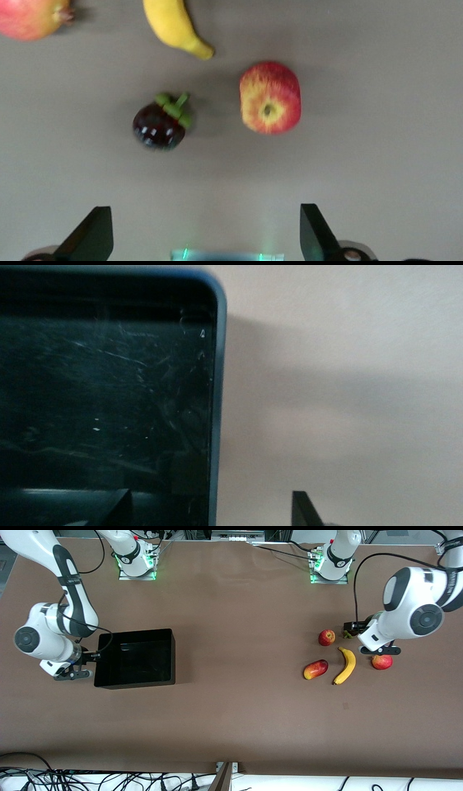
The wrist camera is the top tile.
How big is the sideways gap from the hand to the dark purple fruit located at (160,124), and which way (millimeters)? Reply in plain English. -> Best guess: 67 millimeters left.
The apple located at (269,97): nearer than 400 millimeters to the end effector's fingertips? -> yes
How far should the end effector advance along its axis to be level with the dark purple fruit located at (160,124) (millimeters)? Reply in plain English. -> Around 198 millimeters forward.
